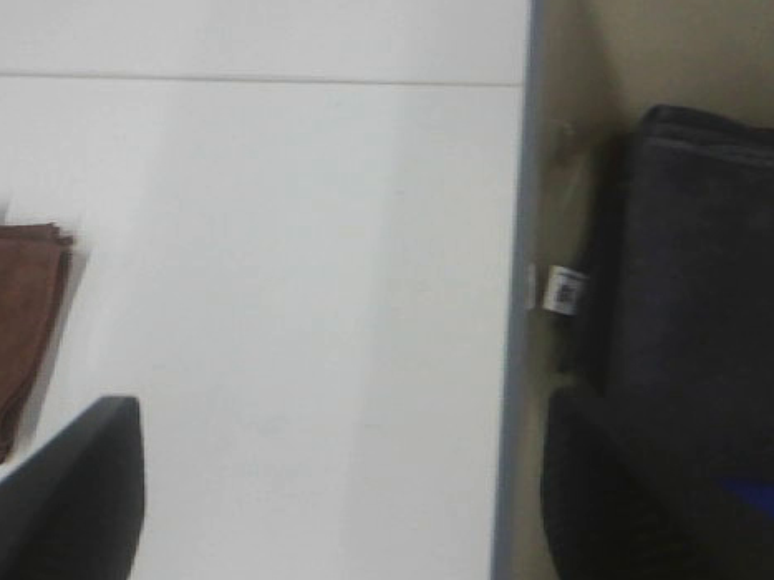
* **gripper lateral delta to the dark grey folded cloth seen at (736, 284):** 0.21 m right
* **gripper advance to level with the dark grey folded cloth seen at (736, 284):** 0.29 m
